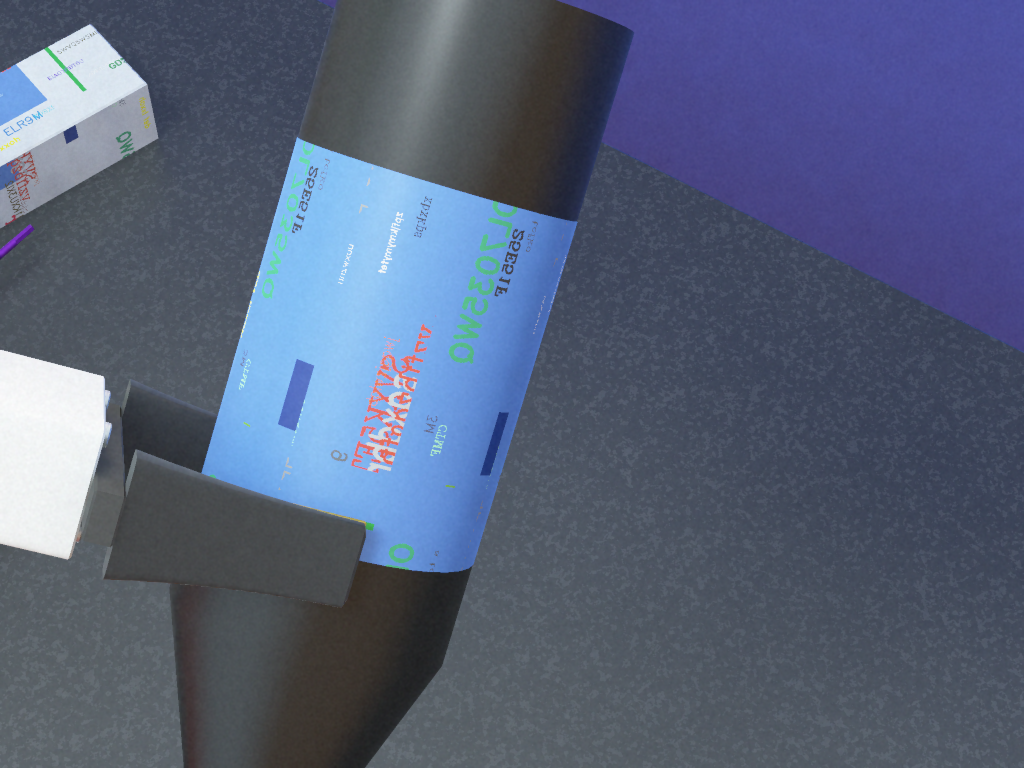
### Tell me the distance between the camera and the spot at pixel (77, 372). I need it in millimeters. Return JSON.
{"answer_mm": 431}

### how far away is the spot at pixel (295, 295) from the camera in this shot
I need it in millimeters. Return JSON.
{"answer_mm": 394}

### What's the camera depth reading for the spot at pixel (678, 763), in millimeters? Return JSON.
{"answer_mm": 721}

### From this vantage point, how far off is the spot at pixel (241, 593), in millimeters? Return JSON.
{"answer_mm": 397}

### what is distance of the spot at pixel (549, 8) to the camera
I need it in millimeters. Return JSON.
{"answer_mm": 382}

### Camera distance of the spot at pixel (861, 679), in millimeters? Return JSON.
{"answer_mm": 740}

### How far is the spot at pixel (793, 410) from where the picture was taken, in millimeters? Return JSON.
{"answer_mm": 804}

### Can you measure the spot at pixel (241, 593) to the spot at pixel (861, 679), in millimeters? Return JSON.
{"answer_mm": 394}

